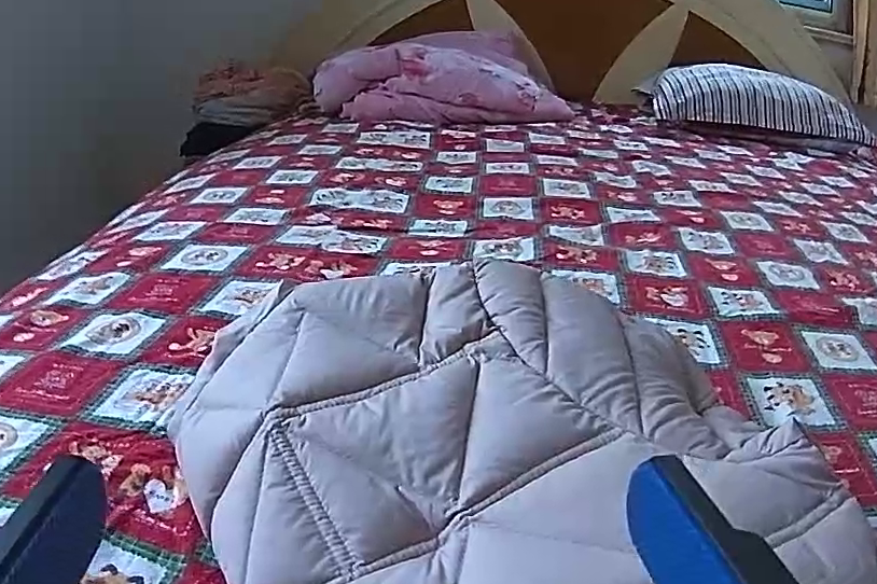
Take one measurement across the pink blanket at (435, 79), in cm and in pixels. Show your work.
True size ≈ 51.8 cm
Opposite edges: (314, 83), (531, 76)
Size in pixels = √((531 - 314)² + (83 - 76)²) = 217 px
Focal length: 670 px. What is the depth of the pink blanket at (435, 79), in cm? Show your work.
Depth = focal length · true size / size in pixels = 670 · 51.8 / 217 = 159.9 cm
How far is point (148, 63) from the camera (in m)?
2.145
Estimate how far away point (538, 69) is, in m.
1.837
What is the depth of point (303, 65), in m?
2.001
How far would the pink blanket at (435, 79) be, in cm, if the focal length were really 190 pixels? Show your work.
Depth = focal length · true size / size in pixels = 190 · 51.8 / 217 = 45.4 cm
